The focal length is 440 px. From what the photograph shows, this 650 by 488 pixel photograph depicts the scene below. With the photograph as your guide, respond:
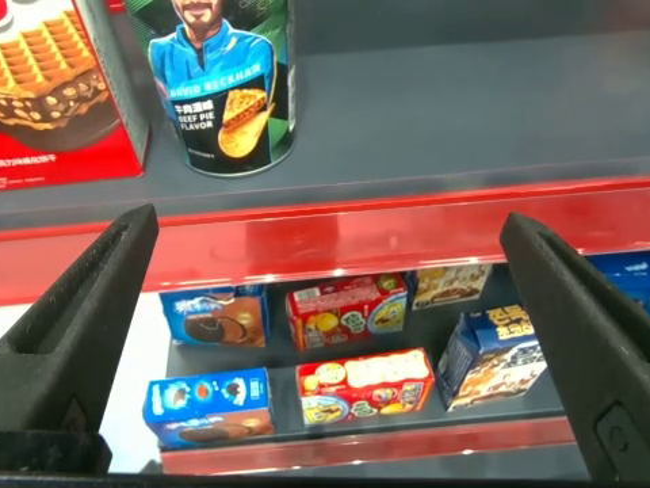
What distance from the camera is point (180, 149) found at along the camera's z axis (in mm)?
242

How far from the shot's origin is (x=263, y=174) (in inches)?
9.12

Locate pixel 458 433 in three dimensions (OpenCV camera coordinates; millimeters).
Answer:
(161, 230, 543)

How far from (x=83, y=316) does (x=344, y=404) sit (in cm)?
45.2

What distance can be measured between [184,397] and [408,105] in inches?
14.58

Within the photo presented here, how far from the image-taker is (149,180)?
0.747 feet

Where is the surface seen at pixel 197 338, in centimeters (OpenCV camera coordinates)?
(-17.1, 12.6, 57.9)

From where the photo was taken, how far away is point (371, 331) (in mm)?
597

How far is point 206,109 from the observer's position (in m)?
0.200

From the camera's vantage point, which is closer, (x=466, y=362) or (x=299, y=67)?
(x=299, y=67)

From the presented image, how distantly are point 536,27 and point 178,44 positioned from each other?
0.277 m

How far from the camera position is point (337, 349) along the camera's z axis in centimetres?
59.8

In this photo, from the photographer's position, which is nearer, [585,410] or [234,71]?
[585,410]

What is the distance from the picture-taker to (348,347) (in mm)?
599

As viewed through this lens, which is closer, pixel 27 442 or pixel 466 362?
pixel 27 442

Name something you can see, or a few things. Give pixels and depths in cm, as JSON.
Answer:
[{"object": "waffle box", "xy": [15, 88], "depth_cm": 17.8}, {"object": "dark chip can", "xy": [221, 88], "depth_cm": 19.4}]

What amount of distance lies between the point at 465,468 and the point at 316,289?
0.957 feet

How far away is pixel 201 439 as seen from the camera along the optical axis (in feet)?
1.614
